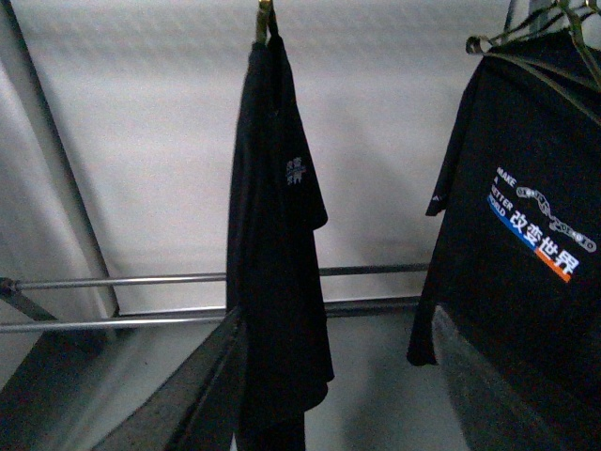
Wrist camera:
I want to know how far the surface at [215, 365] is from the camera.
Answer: That's 7.7 centimetres.
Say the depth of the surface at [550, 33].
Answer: Around 51.8 centimetres.
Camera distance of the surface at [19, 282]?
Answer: The camera is 112.1 centimetres from the surface at [19, 282].
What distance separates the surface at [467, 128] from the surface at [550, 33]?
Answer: Approximately 20.2 centimetres.
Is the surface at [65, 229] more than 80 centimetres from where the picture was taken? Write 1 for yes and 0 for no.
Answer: 1
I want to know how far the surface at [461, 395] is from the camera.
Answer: Close to 8.6 centimetres.
